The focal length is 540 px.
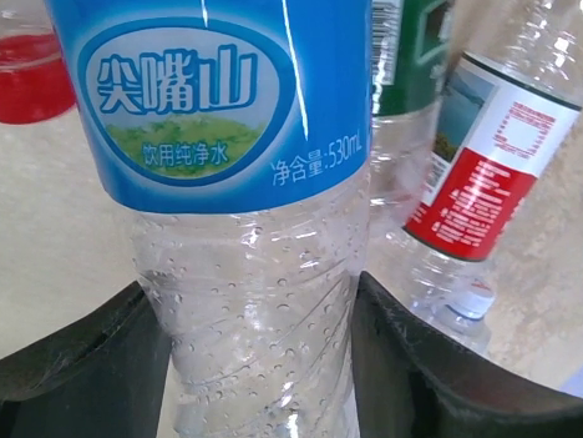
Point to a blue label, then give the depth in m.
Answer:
(213,100), 0.087 m

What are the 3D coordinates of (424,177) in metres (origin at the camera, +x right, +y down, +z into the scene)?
(0.059, -0.019, 0.240)

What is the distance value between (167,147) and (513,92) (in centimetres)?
19.7

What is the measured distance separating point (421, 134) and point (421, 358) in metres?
0.146

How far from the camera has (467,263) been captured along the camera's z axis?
280 mm

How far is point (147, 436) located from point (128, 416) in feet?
0.055

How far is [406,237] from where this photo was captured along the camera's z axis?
0.933ft

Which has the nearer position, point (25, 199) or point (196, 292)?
point (196, 292)

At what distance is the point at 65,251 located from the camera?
0.802 ft

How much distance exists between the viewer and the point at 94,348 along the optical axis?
0.295 feet

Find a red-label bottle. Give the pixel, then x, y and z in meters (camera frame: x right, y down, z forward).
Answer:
[493, 156], at (0.095, -0.029, 0.252)

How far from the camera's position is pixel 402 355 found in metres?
0.087

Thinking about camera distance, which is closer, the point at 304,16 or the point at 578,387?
the point at 304,16

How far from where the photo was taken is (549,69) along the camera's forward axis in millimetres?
235

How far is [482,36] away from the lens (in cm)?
26.0

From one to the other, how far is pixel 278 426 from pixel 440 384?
0.234 feet

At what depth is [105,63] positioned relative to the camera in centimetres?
8.6

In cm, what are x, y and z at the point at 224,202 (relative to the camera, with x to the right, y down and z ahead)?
(-1.2, -0.3, 9.8)

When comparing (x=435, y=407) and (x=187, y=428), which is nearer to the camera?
(x=435, y=407)
